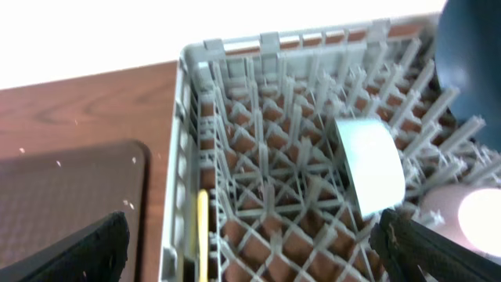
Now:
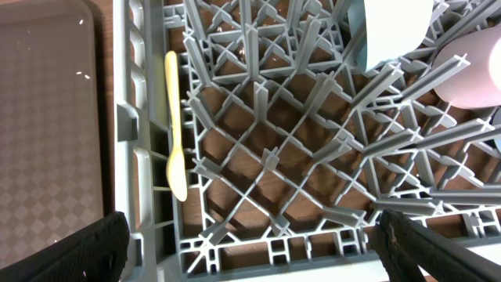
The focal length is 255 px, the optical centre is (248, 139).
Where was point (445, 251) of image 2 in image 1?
on the gripper
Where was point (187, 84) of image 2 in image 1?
[214, 217]
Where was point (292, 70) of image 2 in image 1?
[301, 207]
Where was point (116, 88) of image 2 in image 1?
[164, 232]
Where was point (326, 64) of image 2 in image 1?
[330, 202]
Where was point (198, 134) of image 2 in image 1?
[221, 264]
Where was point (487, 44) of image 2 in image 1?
[454, 202]
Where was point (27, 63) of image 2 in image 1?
[87, 191]
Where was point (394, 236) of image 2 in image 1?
on the gripper
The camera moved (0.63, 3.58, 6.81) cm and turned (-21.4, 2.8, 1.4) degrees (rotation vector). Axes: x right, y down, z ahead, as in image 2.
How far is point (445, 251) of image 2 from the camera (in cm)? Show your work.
Match in image 1: it moves with the camera, so can't triangulate
Depth ≈ 6.2 cm
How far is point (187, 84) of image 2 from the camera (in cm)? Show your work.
Match in image 1: (214, 217)
Lens distortion: small
With the camera's turn undone = (214, 217) rotated by (21.4, -2.8, -1.4) degrees = (203, 121)
Disparity in y = 121 - 84 = 37 px
Pixels from centre = 121 - 139 = -18 px
Depth = (focal length * move down - pixels from centre * move ahead) / disparity = (255 * 3.58 - (-18) * 6.81) / 37 = (912.9 - (-122.58)) / 37 = 1035.48 / 37 = 28.0 cm
